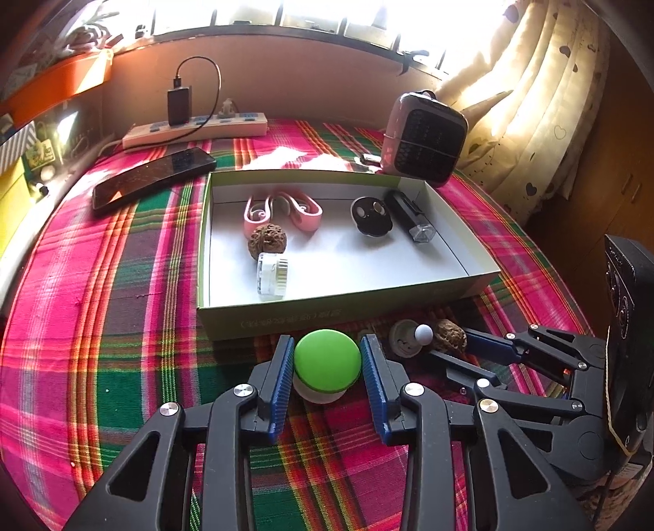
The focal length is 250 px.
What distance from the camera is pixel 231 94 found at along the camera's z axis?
40.1cm

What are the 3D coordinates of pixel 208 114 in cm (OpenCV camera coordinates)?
(-25.6, -35.2, 41.5)

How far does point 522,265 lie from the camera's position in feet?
0.928

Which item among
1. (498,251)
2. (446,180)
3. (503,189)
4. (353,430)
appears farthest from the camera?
(503,189)

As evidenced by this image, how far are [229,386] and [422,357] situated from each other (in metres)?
0.124

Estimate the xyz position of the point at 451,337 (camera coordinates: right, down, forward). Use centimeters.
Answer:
(8.0, 3.9, 14.6)

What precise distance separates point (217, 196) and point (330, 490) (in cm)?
24.4

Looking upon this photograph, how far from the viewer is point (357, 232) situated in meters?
0.232

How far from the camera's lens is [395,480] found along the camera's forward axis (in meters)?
0.105

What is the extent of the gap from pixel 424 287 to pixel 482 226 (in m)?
0.249

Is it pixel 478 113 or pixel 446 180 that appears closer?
pixel 446 180

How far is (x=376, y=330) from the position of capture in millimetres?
169

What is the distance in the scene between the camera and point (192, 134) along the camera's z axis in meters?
0.313

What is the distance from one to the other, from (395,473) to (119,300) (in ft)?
0.701

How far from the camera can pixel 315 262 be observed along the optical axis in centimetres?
19.7

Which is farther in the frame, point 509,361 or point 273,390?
point 509,361

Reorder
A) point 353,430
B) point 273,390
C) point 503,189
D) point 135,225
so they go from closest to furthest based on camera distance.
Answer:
1. point 273,390
2. point 353,430
3. point 135,225
4. point 503,189

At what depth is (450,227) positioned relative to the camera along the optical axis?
0.810 feet

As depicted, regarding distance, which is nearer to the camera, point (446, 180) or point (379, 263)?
point (379, 263)

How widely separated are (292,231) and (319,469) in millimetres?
180

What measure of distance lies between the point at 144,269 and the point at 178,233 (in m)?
0.046

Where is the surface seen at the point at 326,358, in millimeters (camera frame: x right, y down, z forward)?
(0, 33, 99)

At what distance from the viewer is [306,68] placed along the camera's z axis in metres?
0.400
